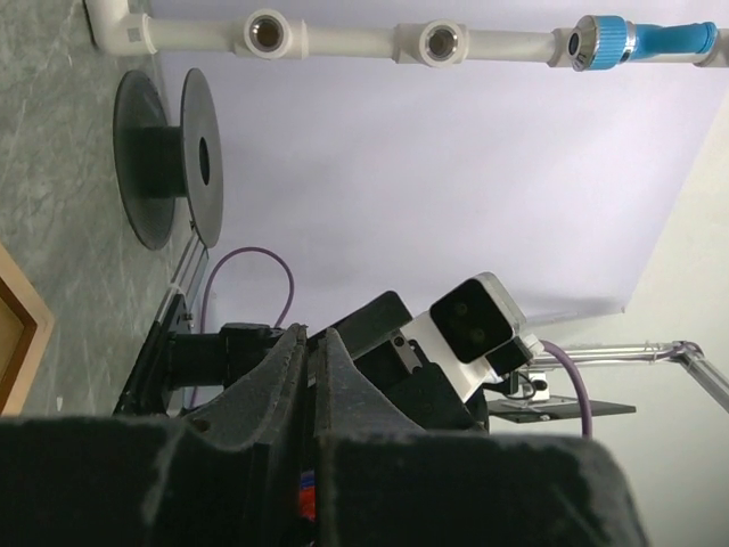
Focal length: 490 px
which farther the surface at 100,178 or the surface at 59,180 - the surface at 100,178
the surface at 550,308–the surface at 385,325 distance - 29 inches
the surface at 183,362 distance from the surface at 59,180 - 10 inches
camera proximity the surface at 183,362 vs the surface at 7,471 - the surface at 7,471
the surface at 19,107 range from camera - 12 inches
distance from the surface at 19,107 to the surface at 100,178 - 5 inches
